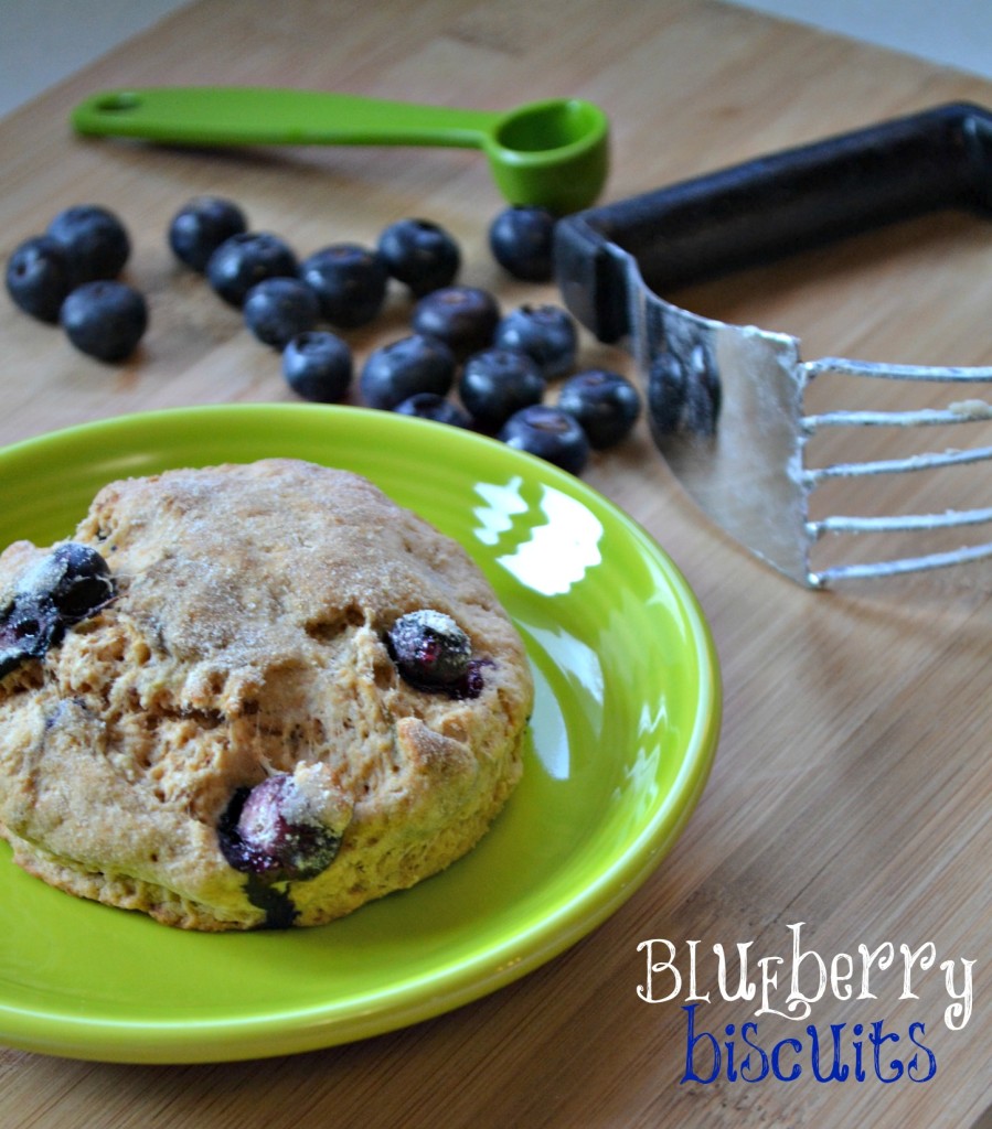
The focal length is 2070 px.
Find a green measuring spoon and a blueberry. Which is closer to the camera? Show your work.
Green measuring spoon: pixel (262, 114), depth ≈ 42.1 cm
Blueberry: pixel (276, 834), depth ≈ 26.5 cm
Depths: 26.5 < 42.1
Closer: blueberry
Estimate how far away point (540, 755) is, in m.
0.294
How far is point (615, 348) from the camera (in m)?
0.374
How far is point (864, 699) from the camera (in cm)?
31.1
